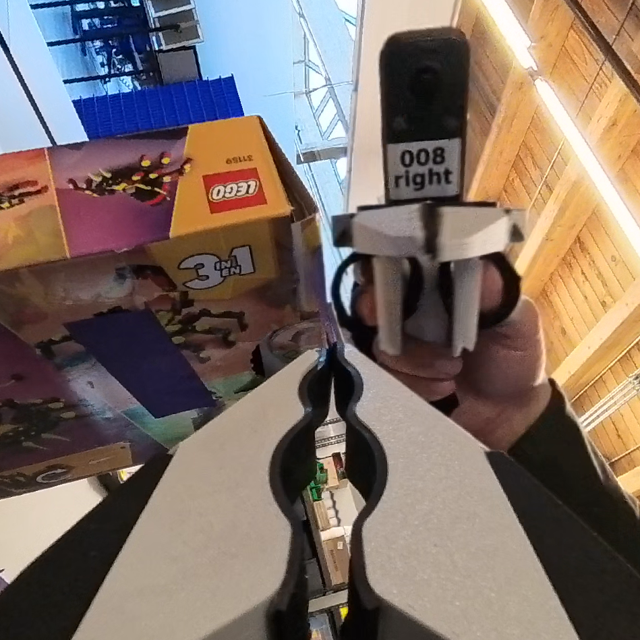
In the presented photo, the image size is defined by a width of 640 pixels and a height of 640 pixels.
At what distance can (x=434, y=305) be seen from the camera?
10.04 inches

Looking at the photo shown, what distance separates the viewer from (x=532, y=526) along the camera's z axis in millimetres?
76

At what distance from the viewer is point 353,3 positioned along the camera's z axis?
4.824 meters

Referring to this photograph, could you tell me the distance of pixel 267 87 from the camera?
5.041 metres

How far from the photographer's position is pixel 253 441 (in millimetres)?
97

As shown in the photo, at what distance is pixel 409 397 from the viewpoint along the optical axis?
0.357 feet

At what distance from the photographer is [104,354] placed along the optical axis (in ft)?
0.595
